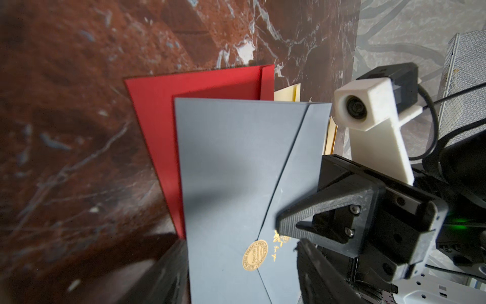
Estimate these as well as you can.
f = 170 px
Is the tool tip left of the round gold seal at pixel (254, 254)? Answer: yes
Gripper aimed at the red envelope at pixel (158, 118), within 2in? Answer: no
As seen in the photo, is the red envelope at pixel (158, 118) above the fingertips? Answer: yes
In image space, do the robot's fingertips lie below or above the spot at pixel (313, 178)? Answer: below
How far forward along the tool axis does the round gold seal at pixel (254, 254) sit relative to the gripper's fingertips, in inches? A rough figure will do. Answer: 1
